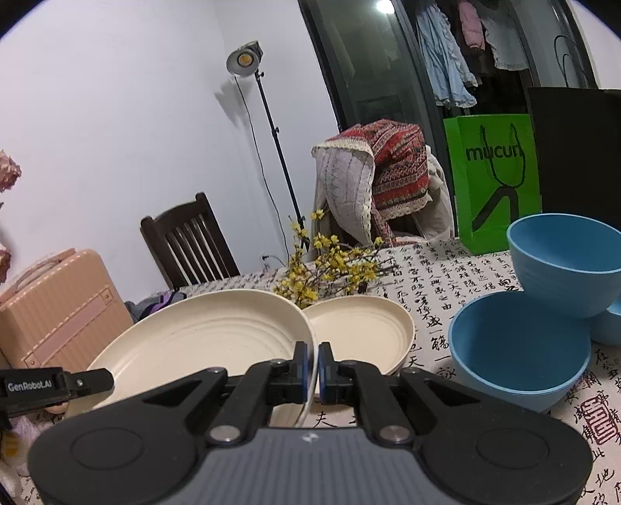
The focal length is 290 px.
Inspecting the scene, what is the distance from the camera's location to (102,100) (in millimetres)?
648

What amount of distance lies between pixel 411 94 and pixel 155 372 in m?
2.149

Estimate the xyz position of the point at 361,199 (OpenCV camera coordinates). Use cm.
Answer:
(17.1, -27.6, 94.9)

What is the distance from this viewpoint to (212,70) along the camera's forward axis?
1.368m

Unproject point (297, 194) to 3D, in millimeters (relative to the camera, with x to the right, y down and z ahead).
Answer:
(-90, -554, 1816)

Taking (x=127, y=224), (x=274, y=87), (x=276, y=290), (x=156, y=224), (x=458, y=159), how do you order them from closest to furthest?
(x=458, y=159)
(x=276, y=290)
(x=127, y=224)
(x=156, y=224)
(x=274, y=87)

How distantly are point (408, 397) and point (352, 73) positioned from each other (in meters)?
2.158

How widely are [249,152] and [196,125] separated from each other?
1.978 feet

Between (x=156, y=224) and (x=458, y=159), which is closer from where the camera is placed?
(x=458, y=159)

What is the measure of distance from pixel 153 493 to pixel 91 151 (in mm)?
998

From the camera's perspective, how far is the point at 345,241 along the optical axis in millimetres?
1273

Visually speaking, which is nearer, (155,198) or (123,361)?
(123,361)

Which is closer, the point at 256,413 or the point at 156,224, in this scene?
the point at 256,413

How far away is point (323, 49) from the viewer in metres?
1.524

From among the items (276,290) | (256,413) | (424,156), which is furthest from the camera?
(424,156)

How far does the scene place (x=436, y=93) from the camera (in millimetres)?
1997

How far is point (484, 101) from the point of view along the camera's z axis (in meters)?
2.402

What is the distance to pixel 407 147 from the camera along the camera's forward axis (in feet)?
3.243

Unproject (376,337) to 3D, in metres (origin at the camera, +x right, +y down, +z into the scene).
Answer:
(0.090, 0.080, 0.394)

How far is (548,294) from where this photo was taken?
0.193m

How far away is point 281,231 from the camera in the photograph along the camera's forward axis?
80.40 inches

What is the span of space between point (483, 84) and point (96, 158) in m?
3.619

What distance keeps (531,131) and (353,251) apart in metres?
0.451
